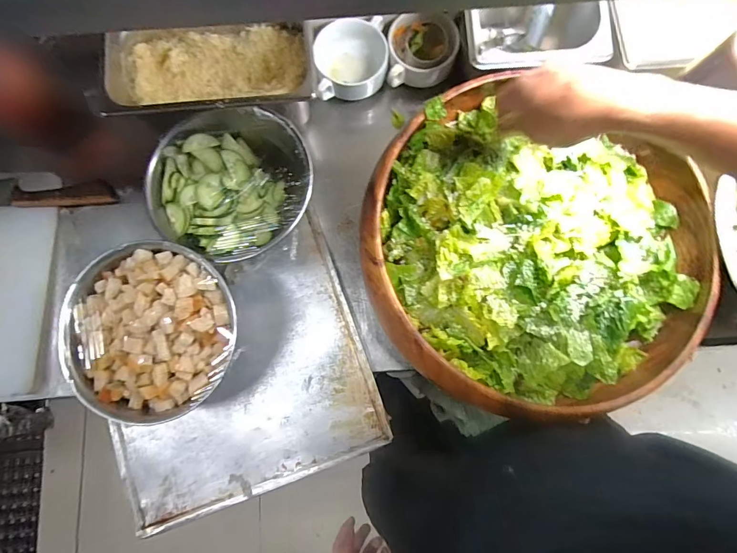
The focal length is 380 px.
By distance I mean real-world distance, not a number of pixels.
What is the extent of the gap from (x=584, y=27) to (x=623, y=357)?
41.4cm

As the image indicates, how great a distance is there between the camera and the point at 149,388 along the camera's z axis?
41.0 centimetres

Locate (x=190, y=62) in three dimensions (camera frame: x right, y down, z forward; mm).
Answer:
(-252, -303, 534)

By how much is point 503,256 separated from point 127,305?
41.7cm

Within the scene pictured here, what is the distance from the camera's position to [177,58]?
530 millimetres

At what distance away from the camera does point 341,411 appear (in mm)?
483

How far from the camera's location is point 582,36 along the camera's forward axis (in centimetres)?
49.0

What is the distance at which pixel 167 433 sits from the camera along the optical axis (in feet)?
1.589

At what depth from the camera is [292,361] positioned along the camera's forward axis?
0.500 m

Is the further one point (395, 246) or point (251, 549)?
point (251, 549)

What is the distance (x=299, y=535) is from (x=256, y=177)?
128.3 cm

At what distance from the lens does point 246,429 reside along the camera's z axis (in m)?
0.485

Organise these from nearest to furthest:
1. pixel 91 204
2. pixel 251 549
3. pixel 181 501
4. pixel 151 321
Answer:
pixel 151 321
pixel 181 501
pixel 91 204
pixel 251 549

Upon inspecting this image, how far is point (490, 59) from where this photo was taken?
420 millimetres

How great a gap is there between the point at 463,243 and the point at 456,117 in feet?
0.591

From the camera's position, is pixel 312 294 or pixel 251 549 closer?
pixel 312 294

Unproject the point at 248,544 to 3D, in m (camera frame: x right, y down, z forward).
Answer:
(-0.400, 0.891, 1.251)

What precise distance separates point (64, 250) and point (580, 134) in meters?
0.640

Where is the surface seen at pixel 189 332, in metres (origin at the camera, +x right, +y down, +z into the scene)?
(-0.193, 0.061, 0.405)

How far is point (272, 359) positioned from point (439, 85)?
45.8 cm

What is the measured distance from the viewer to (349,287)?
517mm

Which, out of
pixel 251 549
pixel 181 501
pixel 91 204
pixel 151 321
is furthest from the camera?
pixel 251 549

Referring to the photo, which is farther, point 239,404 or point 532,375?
point 239,404
